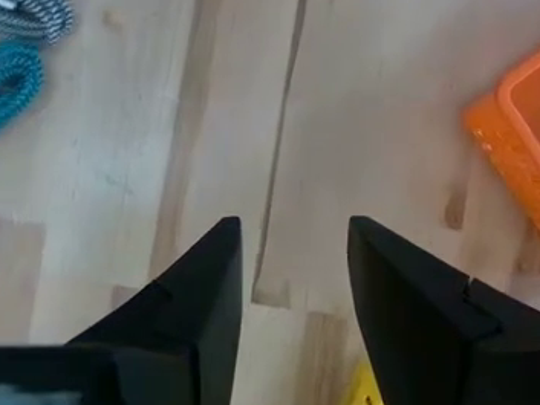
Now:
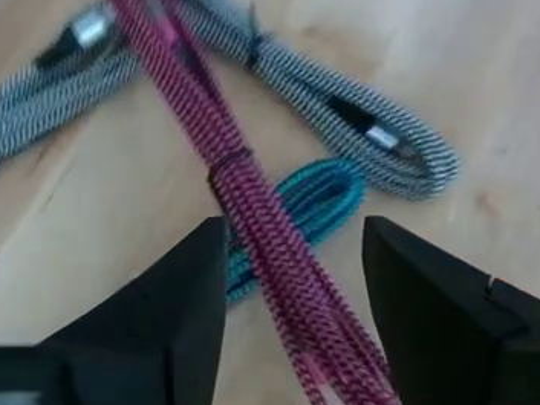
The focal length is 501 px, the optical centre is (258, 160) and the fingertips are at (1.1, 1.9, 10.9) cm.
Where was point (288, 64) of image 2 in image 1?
out of view
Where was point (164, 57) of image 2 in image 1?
out of view
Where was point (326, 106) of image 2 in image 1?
out of view
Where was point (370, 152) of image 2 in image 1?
out of view
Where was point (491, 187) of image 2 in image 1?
[112, 6]
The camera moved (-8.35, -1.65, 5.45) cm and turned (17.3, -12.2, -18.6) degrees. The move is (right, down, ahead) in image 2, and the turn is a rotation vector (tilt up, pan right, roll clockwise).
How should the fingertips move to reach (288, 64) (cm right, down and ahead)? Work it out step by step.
Match in image 1: out of view, so can't triangulate
Depth ≈ 18.4 cm
Right of the camera = (x − centre x) × depth / focal length = (288 − 258) × 18.4 / 501 = 1.1 cm
Down from the camera = (y − centre y) × depth / focal length = (64 − 160) × 18.4 / 501 = -3.5 cm
Offset = (right, down, depth) − fingertips = (1.1, -3.5, 18.4) − (1.1, 1.9, 10.9) = (0.0, -5.4, 7.5) cm
Would closing now pinch that exact spot? no
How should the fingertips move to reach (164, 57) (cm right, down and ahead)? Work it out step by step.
Match in image 1: out of view, so can't triangulate
Depth ≈ 16.0 cm
Right of the camera = (x − centre x) × depth / focal length = (164 − 258) × 16.0 / 501 = -3.0 cm
Down from the camera = (y − centre y) × depth / focal length = (57 − 160) × 16.0 / 501 = -3.3 cm
Offset = (right, down, depth) − fingertips = (-3.0, -3.3, 16.0) − (1.1, 1.9, 10.9) = (-4.1, -5.2, 5.1) cm
Would closing now pinch that exact spot? no
